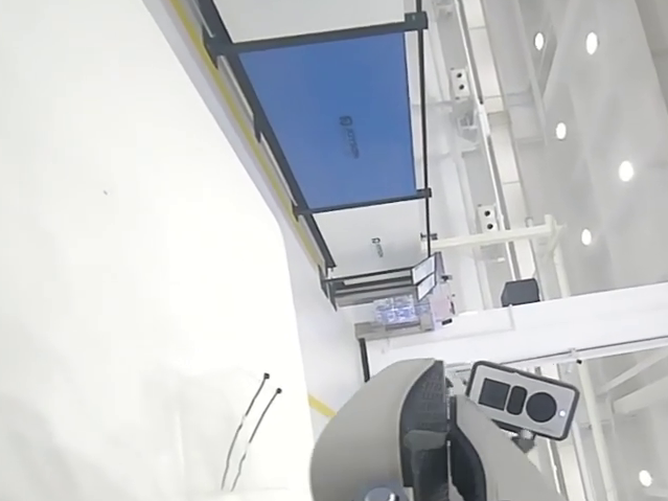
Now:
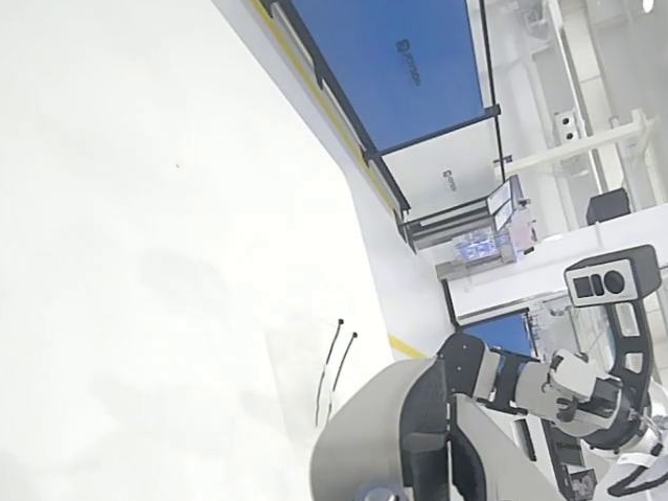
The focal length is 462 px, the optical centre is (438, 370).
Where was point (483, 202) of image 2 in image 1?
[408, 271]
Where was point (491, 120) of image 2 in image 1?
[422, 200]
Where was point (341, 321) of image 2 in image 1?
[266, 375]
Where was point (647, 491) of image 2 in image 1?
out of view
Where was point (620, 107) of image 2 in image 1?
[534, 210]
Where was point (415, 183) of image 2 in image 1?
[343, 244]
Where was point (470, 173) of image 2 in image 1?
[398, 243]
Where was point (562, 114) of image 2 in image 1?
[485, 207]
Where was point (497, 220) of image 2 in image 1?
[419, 289]
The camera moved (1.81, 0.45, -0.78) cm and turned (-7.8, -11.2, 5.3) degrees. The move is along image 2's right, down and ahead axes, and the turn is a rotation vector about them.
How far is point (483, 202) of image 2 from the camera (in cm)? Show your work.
Match in image 1: (408, 271)
Lens distortion: small
Corrected for the turn = (408, 271) rotated by (7.8, 11.2, -5.3) degrees = (487, 201)
Disparity in x = 487 - 483 = 4 px, too small to triangulate
Depth ≈ 277.9 cm
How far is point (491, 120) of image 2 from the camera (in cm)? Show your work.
Match in image 1: (422, 200)
Lens distortion: small
Corrected for the turn = (422, 200) rotated by (7.8, 11.2, -5.3) degrees = (495, 120)
Disparity in x = 495 - 491 = 4 px, too small to triangulate
Depth ≈ 226.1 cm
